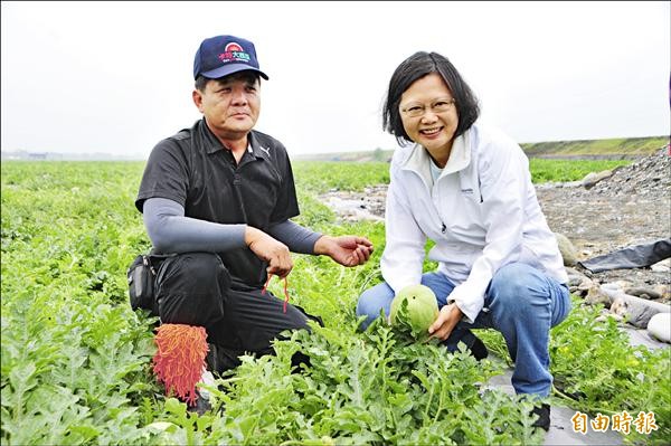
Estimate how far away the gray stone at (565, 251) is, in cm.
577.7
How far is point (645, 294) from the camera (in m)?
4.730
